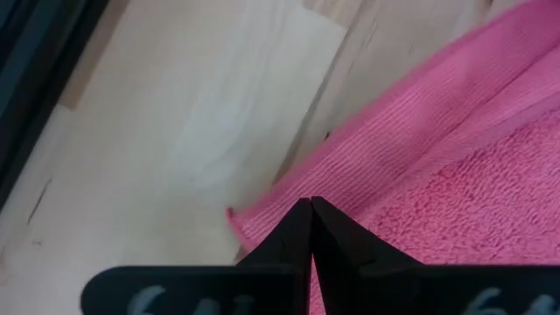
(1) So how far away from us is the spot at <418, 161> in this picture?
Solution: 4.8 in.
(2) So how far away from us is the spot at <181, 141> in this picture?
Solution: 4.7 in.
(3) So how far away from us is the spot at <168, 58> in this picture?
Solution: 4.7 in.
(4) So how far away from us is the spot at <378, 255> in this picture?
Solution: 2.4 in.
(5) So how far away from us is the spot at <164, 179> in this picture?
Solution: 4.7 in.
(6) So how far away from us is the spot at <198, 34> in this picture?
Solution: 4.7 in.
